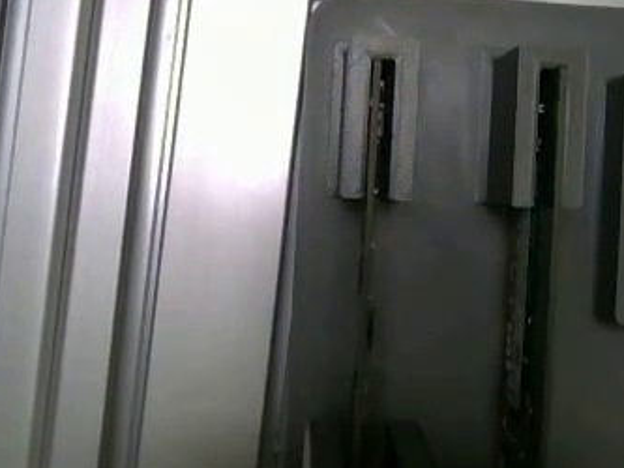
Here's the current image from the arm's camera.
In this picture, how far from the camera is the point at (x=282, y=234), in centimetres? around 18.6 centimetres
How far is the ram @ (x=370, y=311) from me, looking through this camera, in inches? around 7.0 inches
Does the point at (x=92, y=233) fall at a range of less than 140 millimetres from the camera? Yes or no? no
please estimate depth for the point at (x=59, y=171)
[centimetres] around 18.5 centimetres
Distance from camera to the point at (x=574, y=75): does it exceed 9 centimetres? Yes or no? yes
